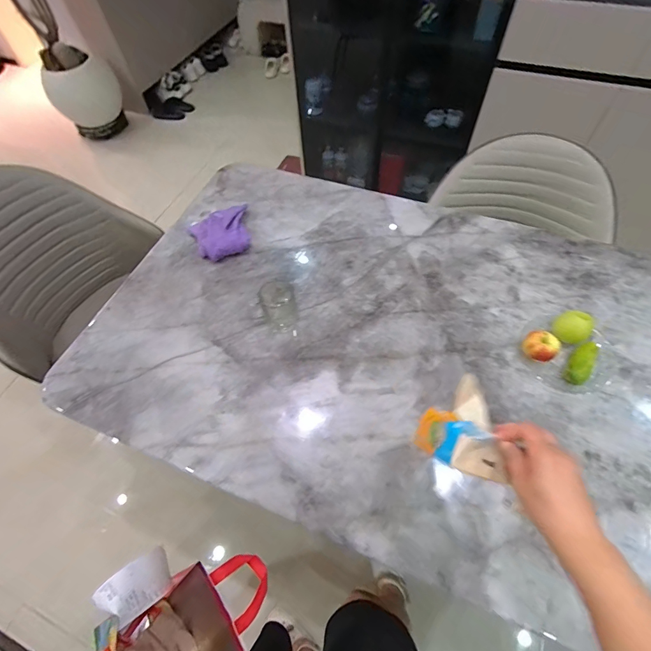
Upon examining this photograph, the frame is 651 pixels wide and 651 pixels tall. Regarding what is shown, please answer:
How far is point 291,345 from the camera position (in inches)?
33.14

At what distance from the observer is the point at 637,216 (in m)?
1.567

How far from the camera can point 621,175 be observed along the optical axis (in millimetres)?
1506

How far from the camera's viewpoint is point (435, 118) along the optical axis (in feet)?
5.580

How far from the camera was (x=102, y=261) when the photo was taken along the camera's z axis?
4.097ft

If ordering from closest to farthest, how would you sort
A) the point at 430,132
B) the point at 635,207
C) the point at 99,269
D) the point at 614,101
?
1. the point at 99,269
2. the point at 614,101
3. the point at 635,207
4. the point at 430,132

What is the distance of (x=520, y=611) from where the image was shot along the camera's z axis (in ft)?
1.885

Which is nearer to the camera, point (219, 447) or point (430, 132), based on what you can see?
point (219, 447)

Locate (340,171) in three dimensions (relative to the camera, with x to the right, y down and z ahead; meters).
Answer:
(0.089, -0.932, 2.157)

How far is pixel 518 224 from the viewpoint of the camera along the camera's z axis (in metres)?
1.026

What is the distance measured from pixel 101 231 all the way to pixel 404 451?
3.860ft

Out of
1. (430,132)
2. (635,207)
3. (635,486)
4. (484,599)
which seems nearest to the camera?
(484,599)

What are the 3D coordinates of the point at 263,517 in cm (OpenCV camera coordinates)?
(-24.5, 76.0, 141.2)

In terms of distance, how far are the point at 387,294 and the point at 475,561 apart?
1.886ft

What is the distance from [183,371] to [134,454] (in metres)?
0.930

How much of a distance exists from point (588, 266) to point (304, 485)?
2.914 ft

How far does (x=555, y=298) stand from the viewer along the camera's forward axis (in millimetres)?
884

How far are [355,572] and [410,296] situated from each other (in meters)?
1.031

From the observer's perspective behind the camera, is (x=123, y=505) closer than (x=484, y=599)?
No

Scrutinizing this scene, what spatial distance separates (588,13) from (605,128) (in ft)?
1.370

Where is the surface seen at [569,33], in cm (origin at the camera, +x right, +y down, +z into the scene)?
(88.3, -105.9, 129.6)

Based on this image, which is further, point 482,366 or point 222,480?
point 482,366

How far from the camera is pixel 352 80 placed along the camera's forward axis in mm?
1928
